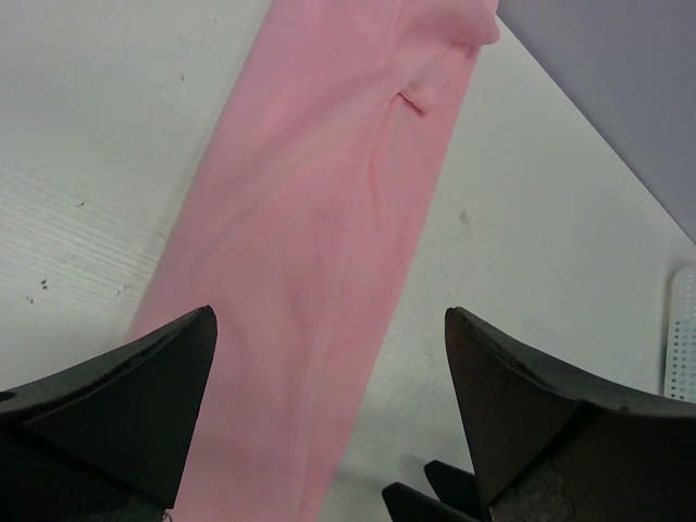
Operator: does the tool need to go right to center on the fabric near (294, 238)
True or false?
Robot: False.
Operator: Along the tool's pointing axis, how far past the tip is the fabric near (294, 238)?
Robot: Estimated 0.144 metres.
